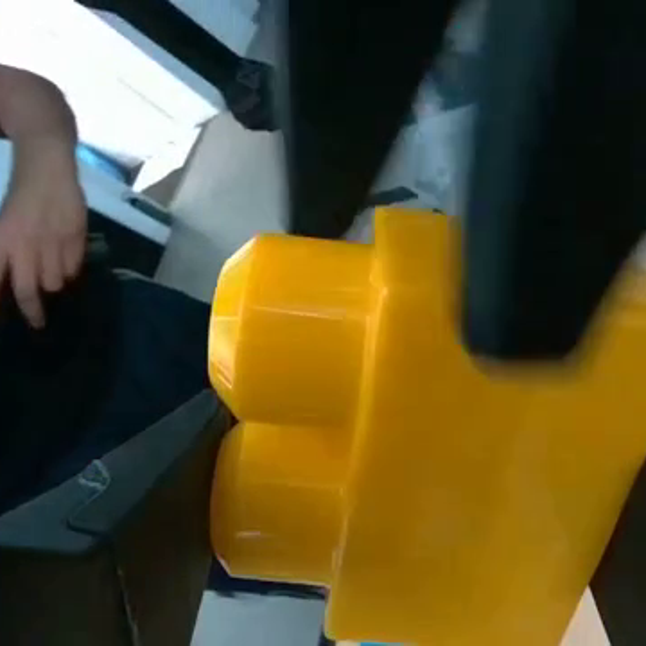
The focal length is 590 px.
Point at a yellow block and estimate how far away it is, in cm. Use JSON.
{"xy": [424, 478], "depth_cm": 7.6}
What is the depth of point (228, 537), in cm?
8.6
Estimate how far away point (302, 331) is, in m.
0.072
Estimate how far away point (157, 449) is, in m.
0.079
